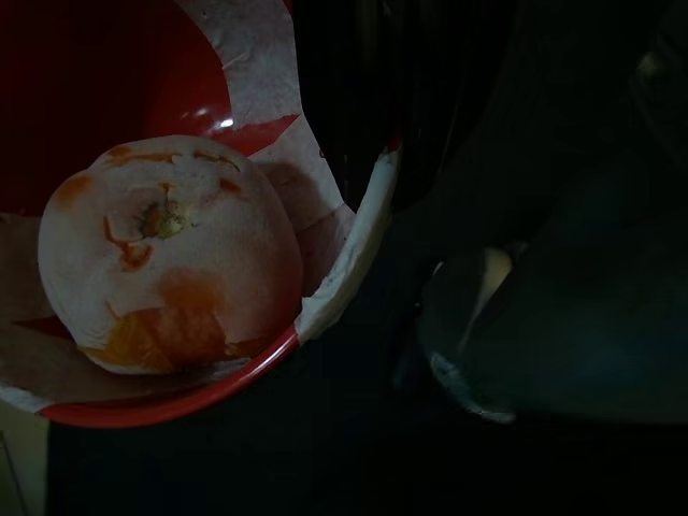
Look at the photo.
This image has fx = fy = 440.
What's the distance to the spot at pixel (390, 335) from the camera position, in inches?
Roughly 24.3 inches.

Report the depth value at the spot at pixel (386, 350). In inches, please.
Roughly 24.2 inches.

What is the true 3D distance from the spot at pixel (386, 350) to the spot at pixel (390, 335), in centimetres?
Roughly 2.2 centimetres.

